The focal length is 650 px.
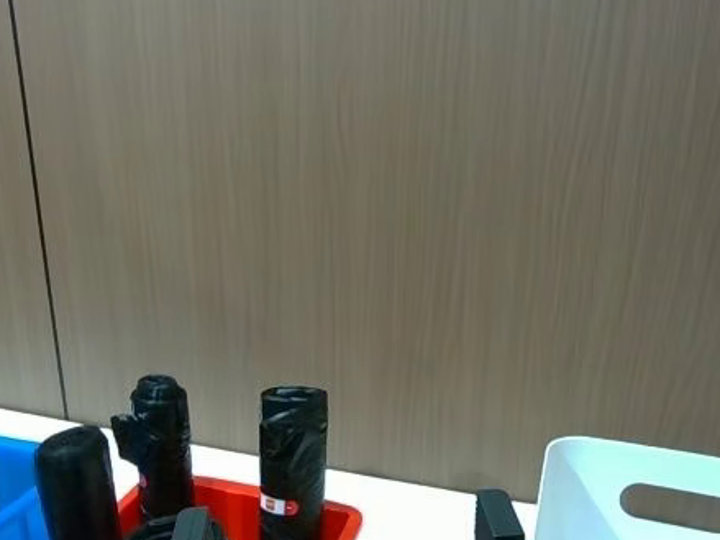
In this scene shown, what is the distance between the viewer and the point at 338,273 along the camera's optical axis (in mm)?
591

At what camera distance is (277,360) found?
24.92 inches

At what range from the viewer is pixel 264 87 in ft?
1.862

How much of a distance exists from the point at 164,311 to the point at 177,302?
1.9 cm

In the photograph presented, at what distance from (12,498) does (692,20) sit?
2.123 feet

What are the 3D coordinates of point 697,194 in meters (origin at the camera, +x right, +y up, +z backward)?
(0.245, 0.054, -0.484)

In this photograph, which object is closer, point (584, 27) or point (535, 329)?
point (584, 27)

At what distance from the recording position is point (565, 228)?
522mm

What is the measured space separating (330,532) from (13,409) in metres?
0.489

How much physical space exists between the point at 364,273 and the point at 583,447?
0.232m

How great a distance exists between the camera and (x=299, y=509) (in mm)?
425

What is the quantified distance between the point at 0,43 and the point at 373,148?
0.390 metres

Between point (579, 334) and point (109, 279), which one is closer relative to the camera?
point (579, 334)

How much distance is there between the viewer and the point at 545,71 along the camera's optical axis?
0.495 metres

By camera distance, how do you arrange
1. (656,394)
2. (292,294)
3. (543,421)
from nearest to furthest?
(656,394)
(543,421)
(292,294)

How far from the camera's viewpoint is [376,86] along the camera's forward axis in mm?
538

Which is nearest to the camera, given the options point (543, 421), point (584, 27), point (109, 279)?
point (584, 27)

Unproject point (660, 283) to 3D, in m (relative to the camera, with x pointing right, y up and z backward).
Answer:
(0.232, -0.011, -0.510)

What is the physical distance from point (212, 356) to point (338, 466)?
6.74 inches

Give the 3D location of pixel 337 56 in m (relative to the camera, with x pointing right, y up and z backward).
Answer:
(-0.019, 0.174, -0.542)

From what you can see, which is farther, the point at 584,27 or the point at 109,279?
the point at 109,279

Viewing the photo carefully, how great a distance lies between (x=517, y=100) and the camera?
0.507m

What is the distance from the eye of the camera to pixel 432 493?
1.996ft
